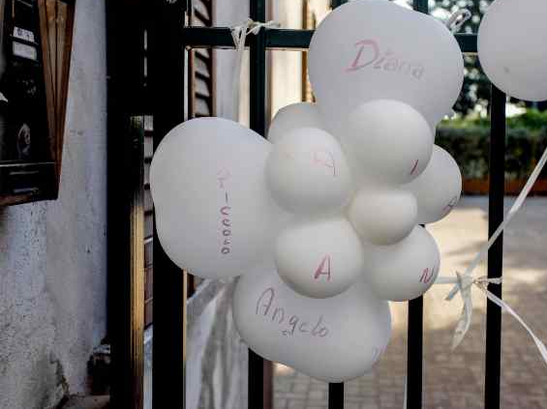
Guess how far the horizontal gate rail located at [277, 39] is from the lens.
147 cm.
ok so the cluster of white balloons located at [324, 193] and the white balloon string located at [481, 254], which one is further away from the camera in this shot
The white balloon string.
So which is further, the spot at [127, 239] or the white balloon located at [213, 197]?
The spot at [127, 239].
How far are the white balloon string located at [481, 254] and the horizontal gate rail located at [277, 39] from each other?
48 cm.
